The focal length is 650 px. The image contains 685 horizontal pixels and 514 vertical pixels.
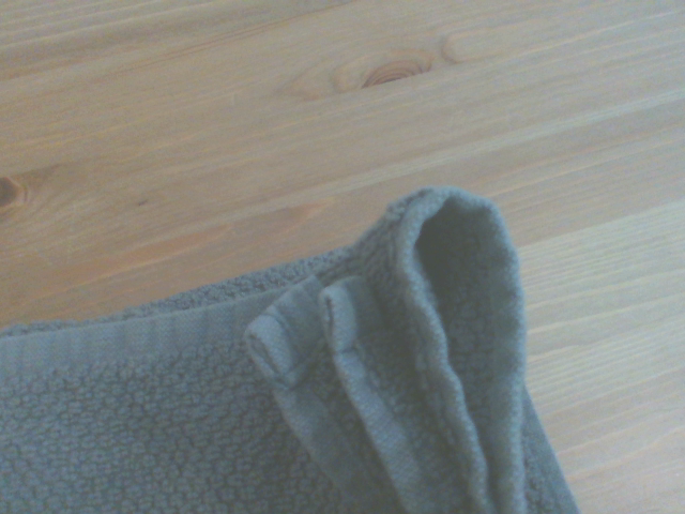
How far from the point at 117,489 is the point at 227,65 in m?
0.19

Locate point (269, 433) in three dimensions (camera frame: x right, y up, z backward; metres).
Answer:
(-0.025, -0.061, -0.233)

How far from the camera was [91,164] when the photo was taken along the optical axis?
0.28m

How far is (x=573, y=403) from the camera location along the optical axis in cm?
25.8

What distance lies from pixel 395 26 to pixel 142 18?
0.12 meters

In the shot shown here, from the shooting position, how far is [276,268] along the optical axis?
0.865 feet

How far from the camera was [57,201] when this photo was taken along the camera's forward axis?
27.1cm

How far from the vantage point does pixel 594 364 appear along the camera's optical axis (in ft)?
0.87

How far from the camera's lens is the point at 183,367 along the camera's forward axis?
0.24 m

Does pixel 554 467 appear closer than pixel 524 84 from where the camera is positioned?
Yes

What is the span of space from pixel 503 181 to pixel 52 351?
7.77 inches

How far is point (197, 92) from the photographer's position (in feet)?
0.96

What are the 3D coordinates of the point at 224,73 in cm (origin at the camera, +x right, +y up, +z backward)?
(-5.3, 8.8, -29.7)

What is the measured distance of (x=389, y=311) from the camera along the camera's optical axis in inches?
8.64

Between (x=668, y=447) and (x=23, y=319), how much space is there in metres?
0.26

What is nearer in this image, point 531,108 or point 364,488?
point 364,488

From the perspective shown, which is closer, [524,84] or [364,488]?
[364,488]

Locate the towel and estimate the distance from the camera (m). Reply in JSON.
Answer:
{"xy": [353, 429], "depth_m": 0.220}
